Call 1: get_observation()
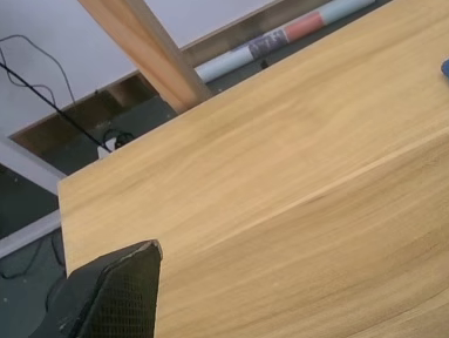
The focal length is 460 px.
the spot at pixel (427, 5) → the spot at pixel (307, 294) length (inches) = 8
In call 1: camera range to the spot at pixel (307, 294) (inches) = 9
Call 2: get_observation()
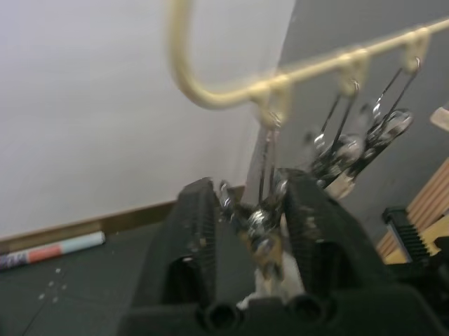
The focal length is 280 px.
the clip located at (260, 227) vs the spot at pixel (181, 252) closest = spot at pixel (181, 252)
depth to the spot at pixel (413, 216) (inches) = 19
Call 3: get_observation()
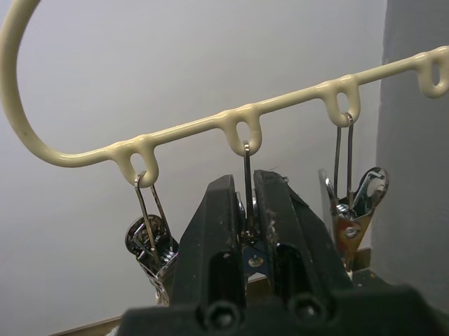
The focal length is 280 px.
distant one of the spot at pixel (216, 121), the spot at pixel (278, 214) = spot at pixel (216, 121)
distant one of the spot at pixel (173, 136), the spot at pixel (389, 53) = spot at pixel (389, 53)
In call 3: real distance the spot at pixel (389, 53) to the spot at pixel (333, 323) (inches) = 34
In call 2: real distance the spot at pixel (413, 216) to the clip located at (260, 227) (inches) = 19
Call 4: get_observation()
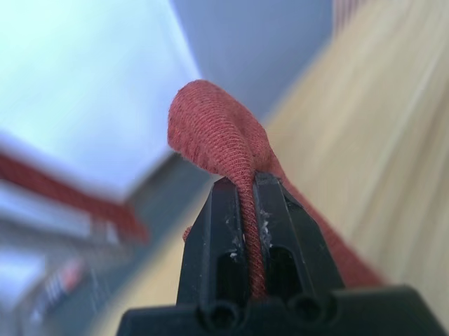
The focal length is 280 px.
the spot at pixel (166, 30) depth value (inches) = 37
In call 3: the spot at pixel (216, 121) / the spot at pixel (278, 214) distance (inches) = 2
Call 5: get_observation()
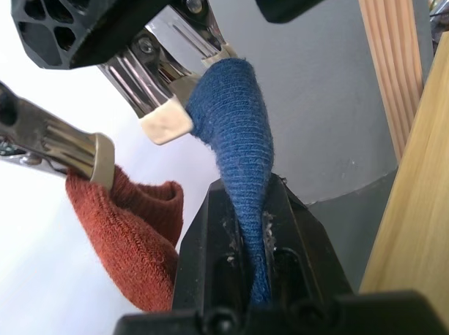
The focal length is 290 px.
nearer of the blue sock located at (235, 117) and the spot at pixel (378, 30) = blue sock located at (235, 117)
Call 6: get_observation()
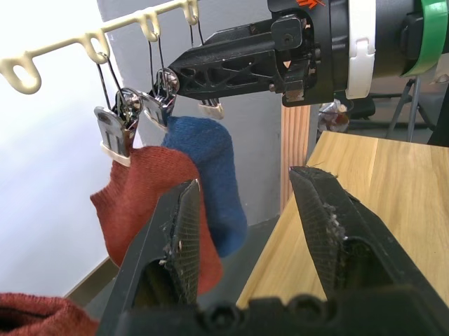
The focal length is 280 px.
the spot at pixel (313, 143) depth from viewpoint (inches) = 19
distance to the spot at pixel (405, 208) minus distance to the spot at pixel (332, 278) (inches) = 11
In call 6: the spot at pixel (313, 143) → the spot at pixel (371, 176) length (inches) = 4
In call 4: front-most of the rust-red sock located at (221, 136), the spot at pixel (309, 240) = spot at pixel (309, 240)
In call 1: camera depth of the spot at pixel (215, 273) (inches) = 10
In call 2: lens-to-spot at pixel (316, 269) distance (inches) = 3
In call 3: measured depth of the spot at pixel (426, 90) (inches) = 6
